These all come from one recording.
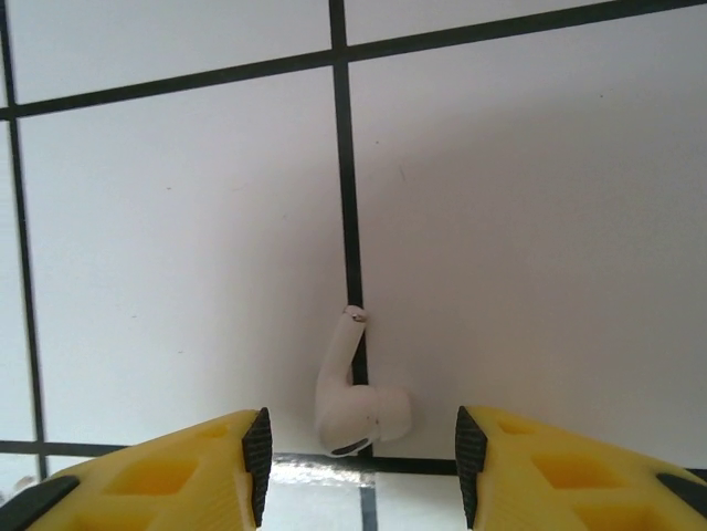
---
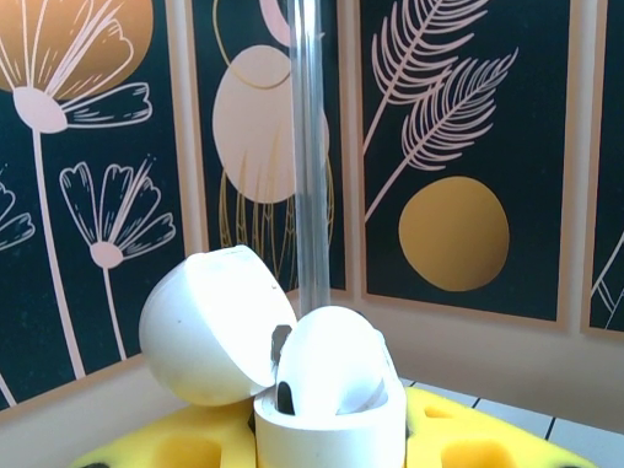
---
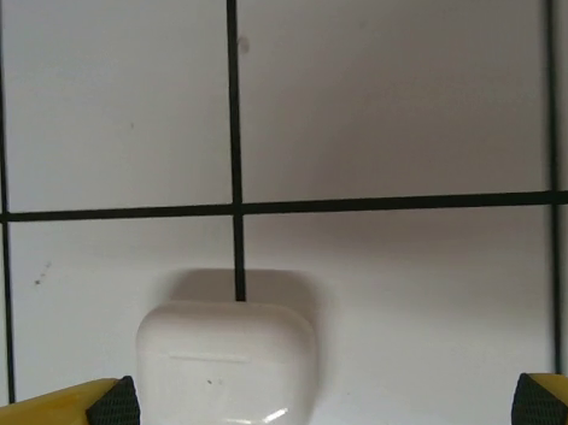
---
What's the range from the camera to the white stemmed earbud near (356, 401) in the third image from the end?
10.5 centimetres
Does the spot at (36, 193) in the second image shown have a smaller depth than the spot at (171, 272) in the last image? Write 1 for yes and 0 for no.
0
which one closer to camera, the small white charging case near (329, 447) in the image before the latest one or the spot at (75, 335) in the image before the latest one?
the small white charging case near (329, 447) in the image before the latest one
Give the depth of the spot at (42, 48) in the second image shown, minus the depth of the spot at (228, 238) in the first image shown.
38.9 centimetres
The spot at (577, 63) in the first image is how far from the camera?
9.3 centimetres
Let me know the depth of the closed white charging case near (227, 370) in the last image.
14.6 centimetres
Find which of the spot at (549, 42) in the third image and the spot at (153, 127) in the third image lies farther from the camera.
the spot at (153, 127) in the third image
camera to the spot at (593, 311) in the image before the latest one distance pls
64.5 centimetres
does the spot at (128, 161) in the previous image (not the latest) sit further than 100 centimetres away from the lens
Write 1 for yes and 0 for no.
0
